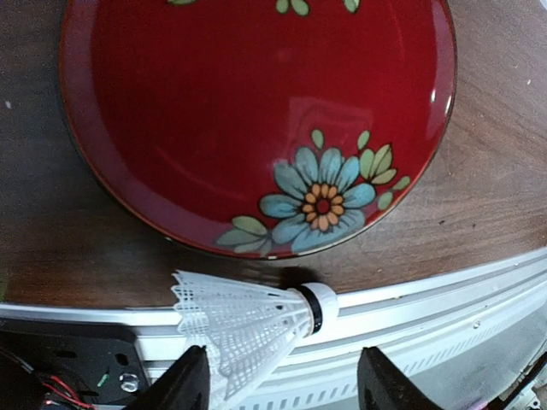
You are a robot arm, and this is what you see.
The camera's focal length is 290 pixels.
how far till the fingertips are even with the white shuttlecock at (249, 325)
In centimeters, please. Approximately 2.9 cm.
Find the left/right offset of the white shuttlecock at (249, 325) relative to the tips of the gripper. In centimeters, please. Close to 1.6 cm to the left.
